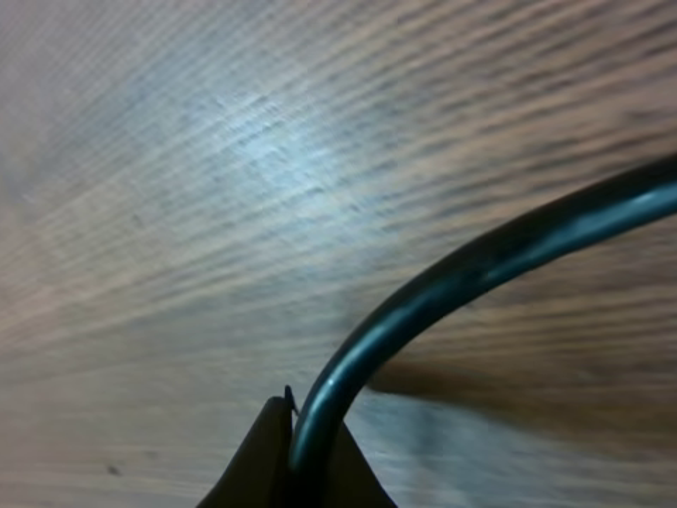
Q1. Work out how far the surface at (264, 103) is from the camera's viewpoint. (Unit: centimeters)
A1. The camera is 9.5 cm from the surface at (264, 103).

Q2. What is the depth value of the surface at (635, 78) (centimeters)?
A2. The depth is 6.7 cm.

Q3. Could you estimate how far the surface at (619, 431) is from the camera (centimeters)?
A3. I'd say 8.2 cm.

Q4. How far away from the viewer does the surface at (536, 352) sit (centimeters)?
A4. The camera is 8.4 cm from the surface at (536, 352).

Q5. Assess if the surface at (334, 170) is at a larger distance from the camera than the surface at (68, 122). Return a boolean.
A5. false

